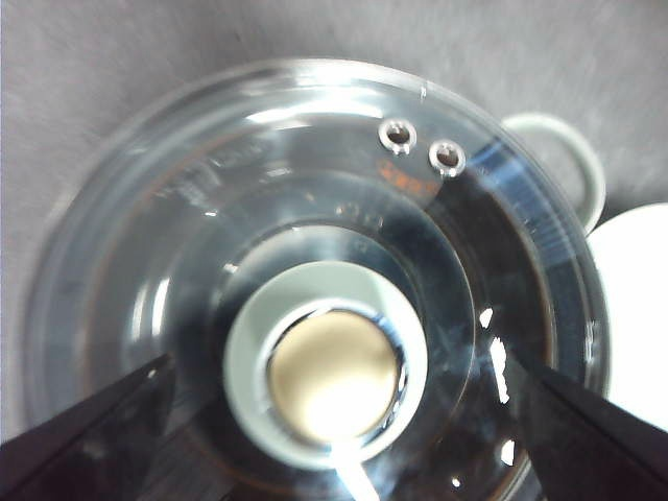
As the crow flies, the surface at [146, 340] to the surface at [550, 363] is 0.201m.
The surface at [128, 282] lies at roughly 0.224m from the camera.
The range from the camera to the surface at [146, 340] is 0.250m.
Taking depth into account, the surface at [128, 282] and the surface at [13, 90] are 0.214m apart.
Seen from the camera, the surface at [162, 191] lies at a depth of 0.212m.
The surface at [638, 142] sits 0.368m from the camera.
